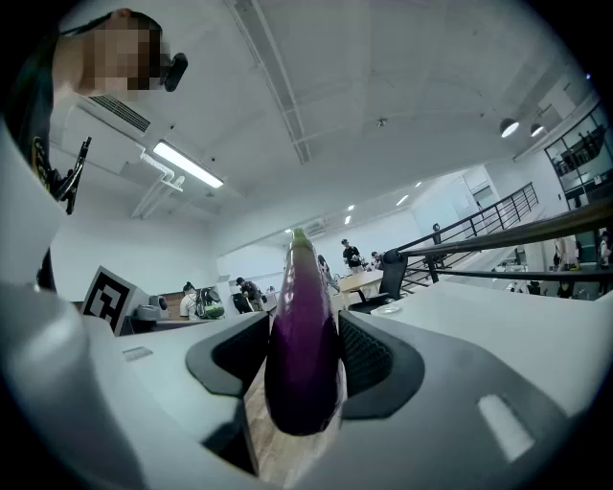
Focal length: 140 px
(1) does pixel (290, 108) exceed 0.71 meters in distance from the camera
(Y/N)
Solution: Y
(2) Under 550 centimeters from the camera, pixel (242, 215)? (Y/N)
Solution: Y
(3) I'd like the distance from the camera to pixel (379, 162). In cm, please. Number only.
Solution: 271.9
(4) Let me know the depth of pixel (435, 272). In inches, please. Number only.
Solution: 41.3
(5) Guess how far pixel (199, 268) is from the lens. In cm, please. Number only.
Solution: 279.4
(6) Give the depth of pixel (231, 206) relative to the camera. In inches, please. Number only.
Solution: 130.4
